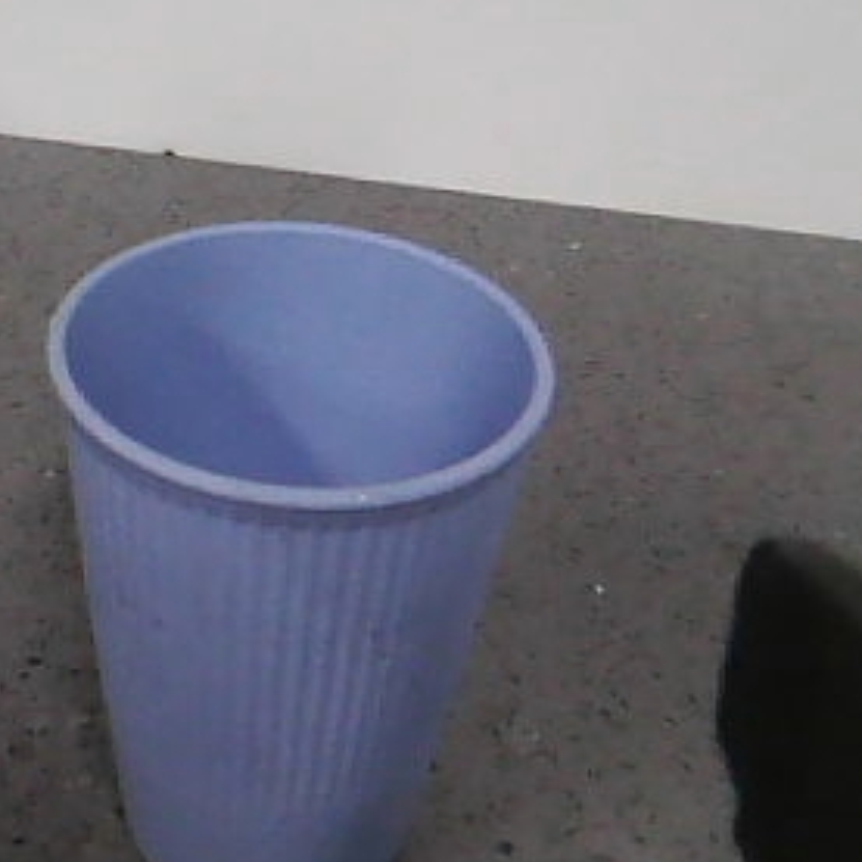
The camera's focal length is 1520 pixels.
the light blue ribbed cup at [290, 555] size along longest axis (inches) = 4.7
